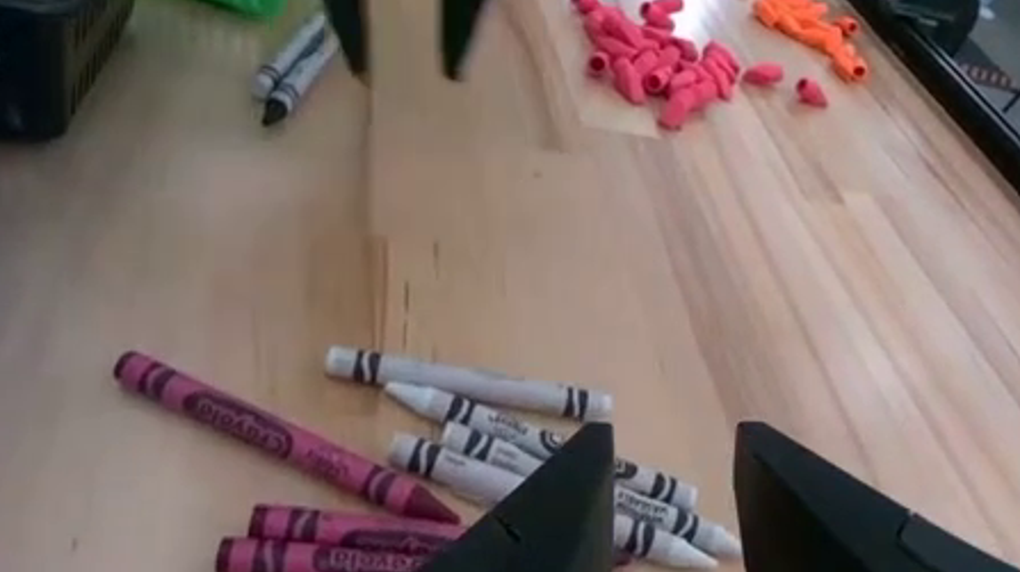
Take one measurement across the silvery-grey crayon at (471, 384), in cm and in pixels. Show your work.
Actual size ≈ 8.1 cm
Endpoints: (328, 360), (611, 408)
Size in pixels = √((611 − 328)² + (408 − 360)²) = 287 px
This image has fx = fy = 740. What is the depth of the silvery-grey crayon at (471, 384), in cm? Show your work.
Distance = focal length × actual size ÷ size in pixels = 740 × 8.1 ÷ 287 = 20.9 cm
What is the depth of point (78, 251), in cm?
20.3
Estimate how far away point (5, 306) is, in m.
0.185
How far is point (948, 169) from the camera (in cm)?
44.8
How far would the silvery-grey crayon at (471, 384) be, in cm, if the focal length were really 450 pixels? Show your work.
Distance = focal length × actual size ÷ size in pixels = 450 × 8.1 ÷ 287 = 12.7 cm
